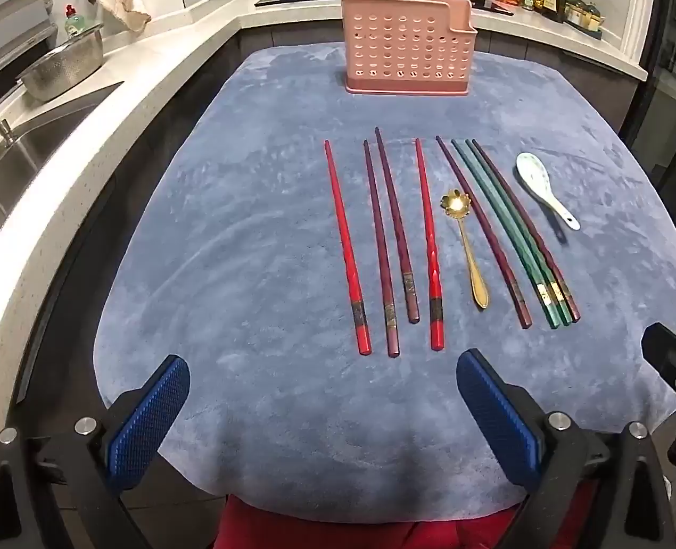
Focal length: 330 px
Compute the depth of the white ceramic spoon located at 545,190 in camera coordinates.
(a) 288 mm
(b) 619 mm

a

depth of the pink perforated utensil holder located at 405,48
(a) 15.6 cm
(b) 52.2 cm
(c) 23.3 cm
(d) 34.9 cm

d

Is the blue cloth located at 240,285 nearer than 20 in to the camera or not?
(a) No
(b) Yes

b

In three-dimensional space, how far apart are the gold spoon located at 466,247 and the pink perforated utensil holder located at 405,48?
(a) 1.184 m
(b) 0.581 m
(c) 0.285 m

c

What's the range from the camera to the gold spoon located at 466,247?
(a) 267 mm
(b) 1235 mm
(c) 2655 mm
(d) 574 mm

a

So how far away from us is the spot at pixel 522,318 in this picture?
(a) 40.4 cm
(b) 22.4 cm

b

